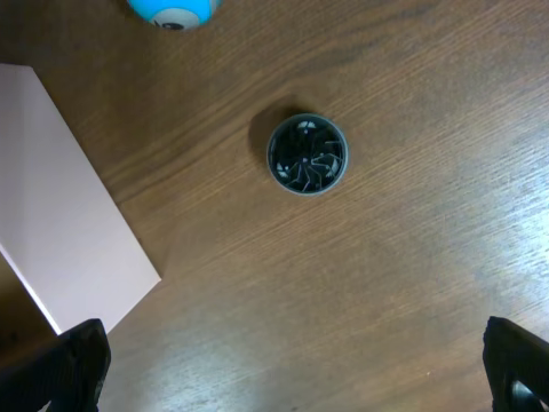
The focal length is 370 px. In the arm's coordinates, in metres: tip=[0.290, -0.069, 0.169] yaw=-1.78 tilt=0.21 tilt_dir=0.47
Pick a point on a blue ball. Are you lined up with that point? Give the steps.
Blue ball: at (170, 16)
Going straight down, the gripper lands at: (318, 196)
Offset right in the picture ~ -0.084 m
Offset up in the picture ~ 0.105 m
Picture right, in the arm's axes = (cos(yaw), sin(yaw)) = (cos(-1.78), sin(-1.78)) = (-0.208, -0.978)
Picture up, in the arm's axes = (-sin(yaw), cos(yaw)) = (0.978, -0.208)
Move = offset right * picture right + offset up * picture up = -0.084 * (-0.208, -0.978) + 0.105 * (0.978, -0.208) = (0.120, 0.060) m
Target = tip + move = (0.290, -0.069) + (0.120, 0.060) = (0.410, -0.009) m
Length of the move = sqrt(0.120**2 + 0.060**2) = 0.134 m
Lined up (within 0.02 m)? 0.134 >= 0.02, so no
